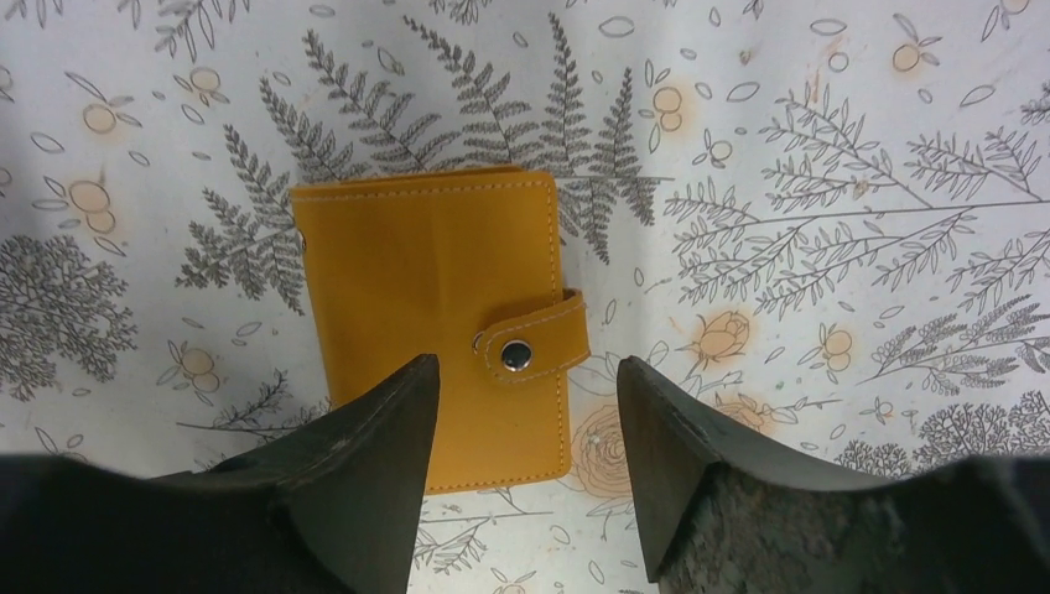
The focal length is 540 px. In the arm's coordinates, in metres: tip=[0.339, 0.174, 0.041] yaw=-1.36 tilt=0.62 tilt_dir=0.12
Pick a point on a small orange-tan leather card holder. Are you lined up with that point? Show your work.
Small orange-tan leather card holder: at (431, 256)
Spot straight below the gripper: (524, 350)
Offset right in the image ≈ -0.027 m
Offset up in the image ≈ 0.029 m
Image right, in the arm's axes = (cos(yaw), sin(yaw)) = (cos(-1.36), sin(-1.36)) = (0.209, -0.978)
Image up, in the arm's axes = (-sin(yaw), cos(yaw)) = (0.978, 0.209)
Move = offset right × image right + offset up × image up = -0.027 × (0.209, -0.978) + 0.029 × (0.978, 0.209) = (0.023, 0.032) m
Goal = tip + move = (0.339, 0.174) + (0.023, 0.032) = (0.362, 0.206) m
Distance to move = √(0.023² + 0.032²) = 0.039 m
Lined up (within 0.02 m)? 0.039 ≥ 0.02, so no
